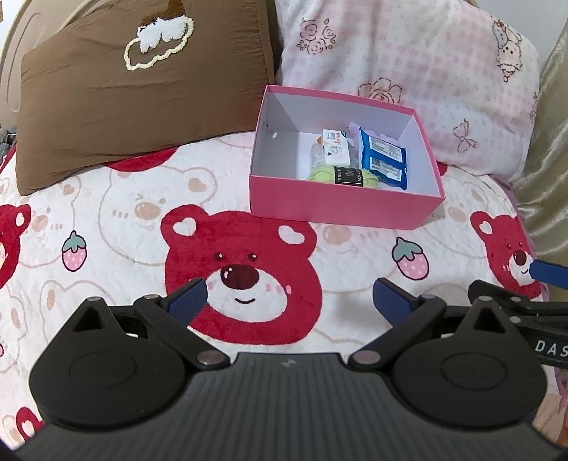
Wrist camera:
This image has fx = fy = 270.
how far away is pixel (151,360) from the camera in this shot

~5.4 cm

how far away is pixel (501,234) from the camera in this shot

~42.9 cm

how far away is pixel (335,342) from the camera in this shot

~32.7 cm

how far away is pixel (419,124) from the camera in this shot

~41.8 cm

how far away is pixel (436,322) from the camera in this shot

~7.7 cm

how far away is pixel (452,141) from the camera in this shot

~46.5 cm

